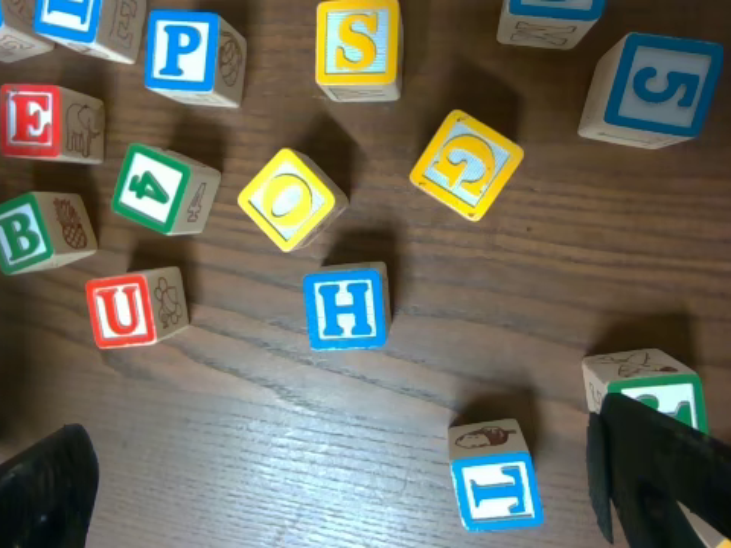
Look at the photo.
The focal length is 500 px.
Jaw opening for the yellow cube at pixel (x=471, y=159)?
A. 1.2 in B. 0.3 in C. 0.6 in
A. 1.2 in
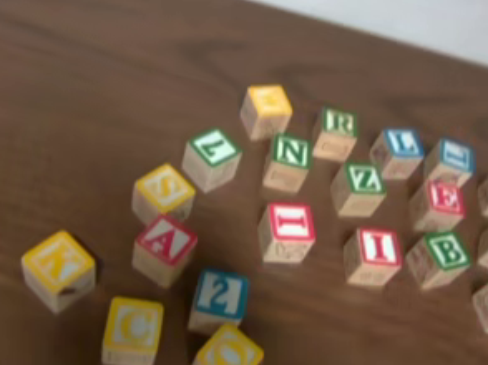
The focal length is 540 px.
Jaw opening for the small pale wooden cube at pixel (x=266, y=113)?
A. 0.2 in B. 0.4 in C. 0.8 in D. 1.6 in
D. 1.6 in
